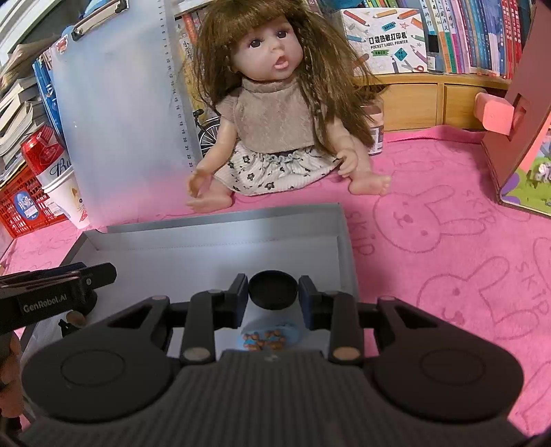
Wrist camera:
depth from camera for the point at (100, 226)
12.9 inches.

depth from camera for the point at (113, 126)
11.0 inches.

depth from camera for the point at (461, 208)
7.9 inches.

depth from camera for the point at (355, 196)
9.7 inches.

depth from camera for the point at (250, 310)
6.4 inches.

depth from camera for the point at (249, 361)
2.1 inches.

